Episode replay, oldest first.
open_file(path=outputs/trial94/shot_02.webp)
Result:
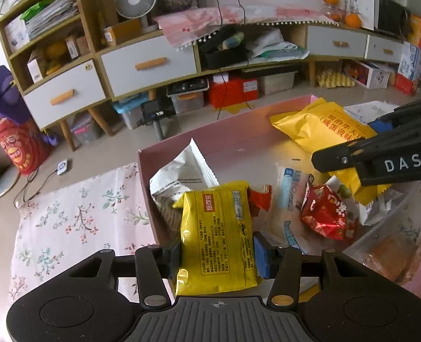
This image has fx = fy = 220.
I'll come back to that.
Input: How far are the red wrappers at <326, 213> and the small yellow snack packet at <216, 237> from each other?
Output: 0.099m
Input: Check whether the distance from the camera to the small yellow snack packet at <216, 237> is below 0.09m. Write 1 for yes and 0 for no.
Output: 0
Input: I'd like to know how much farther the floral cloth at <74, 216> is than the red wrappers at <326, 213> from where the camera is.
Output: 0.077m
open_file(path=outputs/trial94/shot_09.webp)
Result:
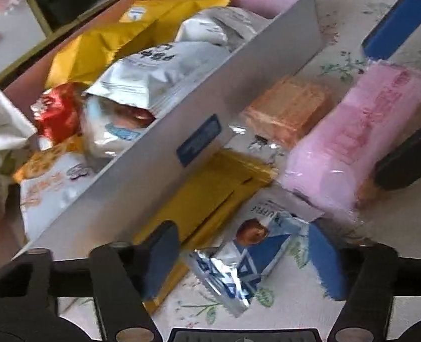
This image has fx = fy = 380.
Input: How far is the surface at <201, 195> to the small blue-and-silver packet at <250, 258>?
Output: 0.051m
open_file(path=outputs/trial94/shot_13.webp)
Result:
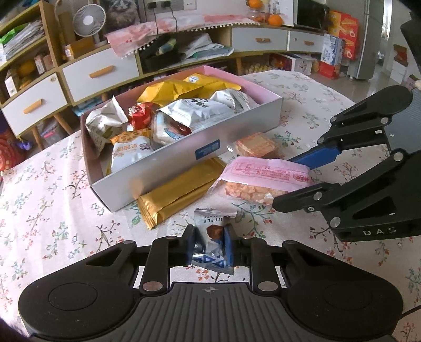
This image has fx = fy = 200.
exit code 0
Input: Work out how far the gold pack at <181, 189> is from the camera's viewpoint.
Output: 0.191m
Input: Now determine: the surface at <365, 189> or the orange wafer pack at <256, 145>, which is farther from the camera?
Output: The orange wafer pack at <256, 145>
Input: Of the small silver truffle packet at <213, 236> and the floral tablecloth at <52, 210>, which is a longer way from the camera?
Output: The floral tablecloth
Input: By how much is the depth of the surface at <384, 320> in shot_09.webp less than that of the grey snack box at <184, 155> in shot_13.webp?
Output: 0.135m
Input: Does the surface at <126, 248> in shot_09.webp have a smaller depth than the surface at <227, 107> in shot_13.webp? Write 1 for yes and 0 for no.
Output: 1
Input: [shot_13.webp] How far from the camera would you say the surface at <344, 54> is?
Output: 1.145m
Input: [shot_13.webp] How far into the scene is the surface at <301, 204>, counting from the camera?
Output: 0.134m
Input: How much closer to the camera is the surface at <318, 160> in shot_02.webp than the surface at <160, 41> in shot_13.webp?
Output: 0.619m
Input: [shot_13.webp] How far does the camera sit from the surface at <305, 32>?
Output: 1.020m
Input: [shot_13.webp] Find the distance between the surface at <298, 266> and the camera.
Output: 0.068m
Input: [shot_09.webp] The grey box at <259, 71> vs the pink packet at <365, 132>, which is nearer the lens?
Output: The pink packet
